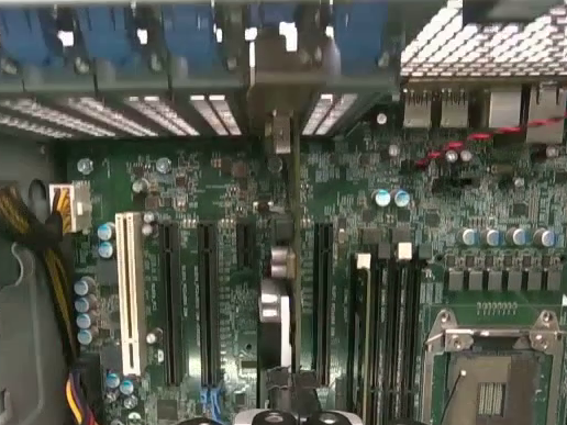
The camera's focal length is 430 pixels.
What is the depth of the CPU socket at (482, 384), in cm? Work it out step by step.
Real size: about 7.6 cm
Edges: (422, 382), (558, 387)
Size in pixels = sqrt((558 - 422)^2 + (387 - 382)^2) = 136 px
Depth = focal length * real size / size in pixels = 430 * 7.6 / 136 = 24.0 cm
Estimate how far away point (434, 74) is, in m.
0.180
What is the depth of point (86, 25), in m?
0.098
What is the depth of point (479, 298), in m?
0.234
